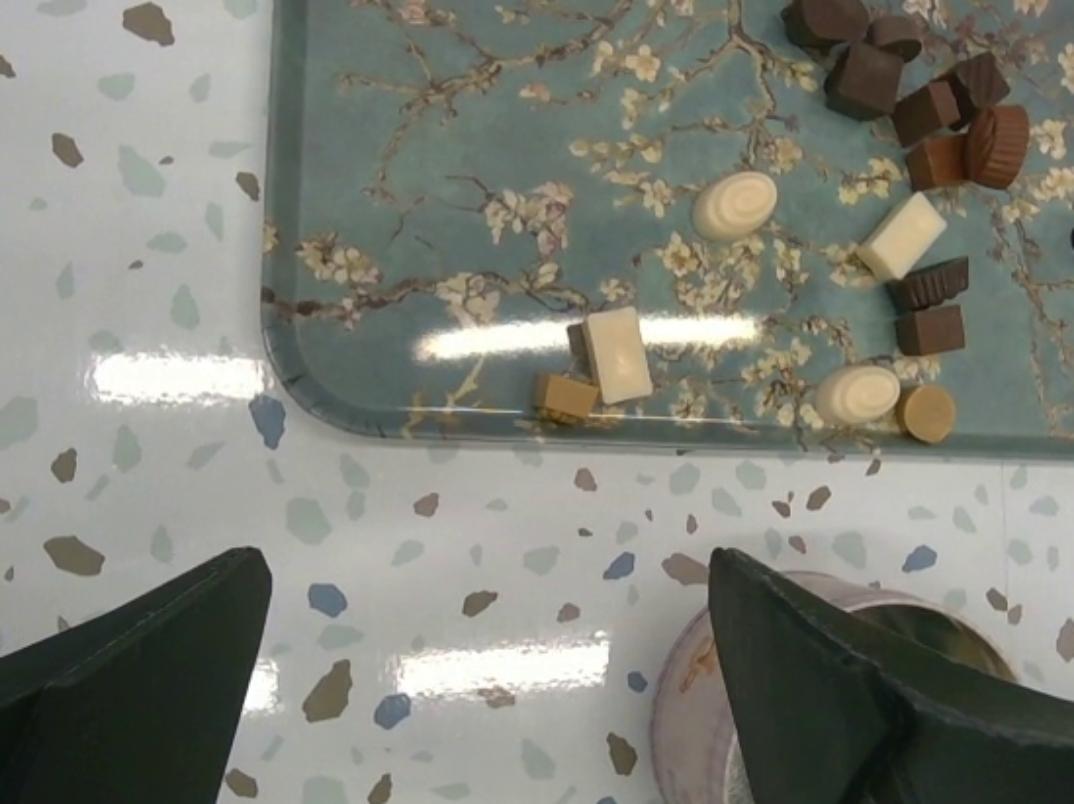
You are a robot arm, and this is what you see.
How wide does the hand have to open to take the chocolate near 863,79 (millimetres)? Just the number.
30

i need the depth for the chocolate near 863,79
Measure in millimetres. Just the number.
328

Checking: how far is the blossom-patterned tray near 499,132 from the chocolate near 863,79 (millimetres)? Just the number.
161

